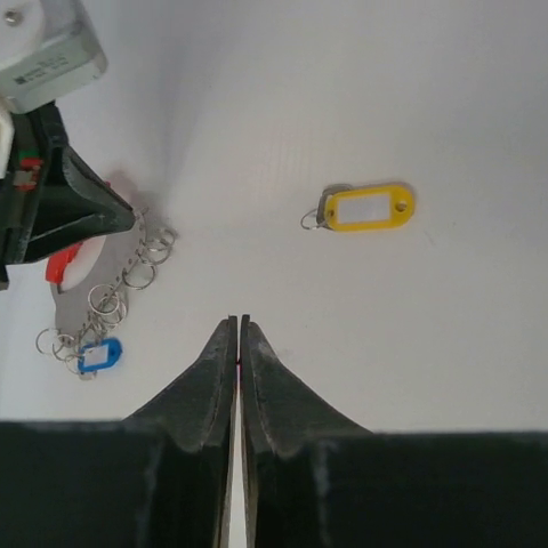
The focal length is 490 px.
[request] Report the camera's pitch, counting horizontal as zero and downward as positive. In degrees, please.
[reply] 57°
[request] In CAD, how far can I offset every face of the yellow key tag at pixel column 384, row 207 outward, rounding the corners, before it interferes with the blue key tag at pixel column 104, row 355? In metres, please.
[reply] 0.19 meters
